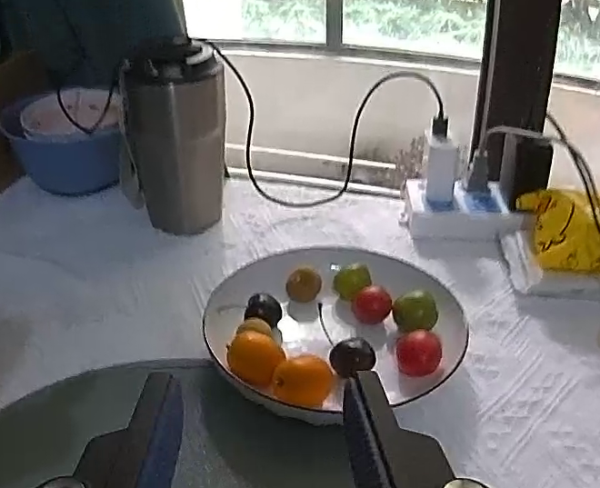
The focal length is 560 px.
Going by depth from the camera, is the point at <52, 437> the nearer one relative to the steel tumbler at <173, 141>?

Yes

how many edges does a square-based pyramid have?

A square-based pyramid has 8 edges, four around the base and four rising to the apex.

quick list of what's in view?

There's a dish of small fruits, a silver container with a black lid, a blue basin, a power strip with plugs and cables, a yellow packet, a white tablecloth, a window and the two gripper fingers.

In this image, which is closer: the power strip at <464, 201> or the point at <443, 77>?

The power strip at <464, 201>

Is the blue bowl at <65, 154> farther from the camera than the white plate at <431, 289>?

Yes

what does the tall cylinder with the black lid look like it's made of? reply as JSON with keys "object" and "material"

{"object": "tall cylinder with black lid", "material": "metal"}

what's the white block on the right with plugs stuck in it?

a power strip

